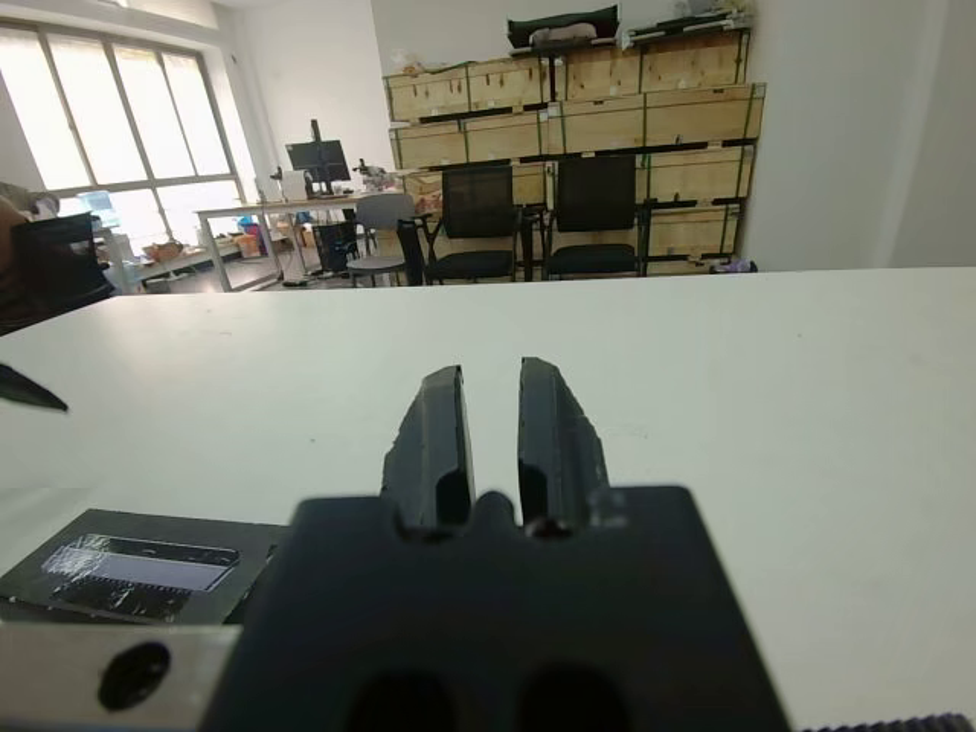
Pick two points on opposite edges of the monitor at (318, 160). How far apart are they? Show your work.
Actual size ≈ 27.8 cm
Endpoints: (317, 142), (320, 182)
Apparent size = √((320 - 317)² + (182 - 142)²) = 40 px
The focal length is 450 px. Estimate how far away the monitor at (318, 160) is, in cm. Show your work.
Depth = focal length × actual size / apparent size = 450 × 27.8 / 40 = 312.8 cm
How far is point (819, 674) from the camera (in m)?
0.151
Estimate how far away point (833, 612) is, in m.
0.171
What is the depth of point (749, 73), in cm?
226.7
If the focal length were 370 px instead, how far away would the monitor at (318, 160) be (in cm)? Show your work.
Depth = focal length × actual size / apparent size = 370 × 27.8 / 40 = 257.1 cm
